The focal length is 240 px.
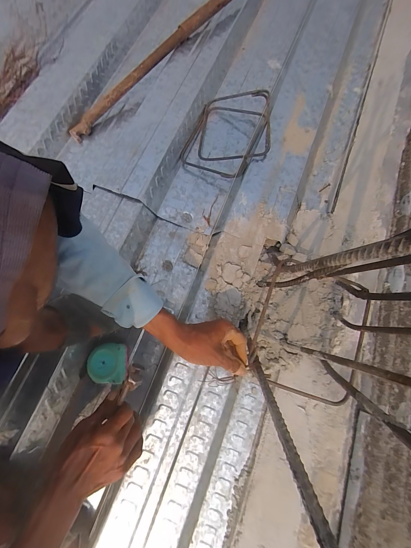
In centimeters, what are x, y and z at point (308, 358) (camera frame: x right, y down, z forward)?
(22.0, 18.0, 50.1)

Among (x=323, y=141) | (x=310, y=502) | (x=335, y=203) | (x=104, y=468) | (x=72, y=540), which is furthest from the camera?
(x=323, y=141)

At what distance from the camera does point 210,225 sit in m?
0.588

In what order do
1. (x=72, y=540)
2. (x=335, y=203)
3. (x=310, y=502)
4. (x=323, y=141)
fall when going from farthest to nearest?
(x=323, y=141) → (x=335, y=203) → (x=72, y=540) → (x=310, y=502)

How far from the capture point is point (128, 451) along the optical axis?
33.5 centimetres

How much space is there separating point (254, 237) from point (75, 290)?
1.219ft

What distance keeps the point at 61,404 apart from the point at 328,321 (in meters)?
0.589

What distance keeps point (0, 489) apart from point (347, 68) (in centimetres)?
127.0

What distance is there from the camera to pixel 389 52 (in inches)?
28.60

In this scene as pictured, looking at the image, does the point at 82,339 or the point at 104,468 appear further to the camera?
the point at 82,339

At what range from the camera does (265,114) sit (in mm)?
623

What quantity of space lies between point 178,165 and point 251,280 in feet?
1.226

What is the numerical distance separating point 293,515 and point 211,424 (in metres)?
0.232

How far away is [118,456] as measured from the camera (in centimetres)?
32.1

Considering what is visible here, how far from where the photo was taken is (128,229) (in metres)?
0.539

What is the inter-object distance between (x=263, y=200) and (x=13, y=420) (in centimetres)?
67.8

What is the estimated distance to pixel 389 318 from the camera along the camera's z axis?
97.0 cm

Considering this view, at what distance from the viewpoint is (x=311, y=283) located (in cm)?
53.9

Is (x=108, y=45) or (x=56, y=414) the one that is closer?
(x=56, y=414)

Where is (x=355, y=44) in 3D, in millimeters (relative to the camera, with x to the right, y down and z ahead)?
(463, -708, 725)

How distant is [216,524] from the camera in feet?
1.443

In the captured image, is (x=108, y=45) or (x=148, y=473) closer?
(x=148, y=473)

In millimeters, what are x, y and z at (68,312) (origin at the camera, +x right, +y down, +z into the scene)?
(-253, 70, 433)
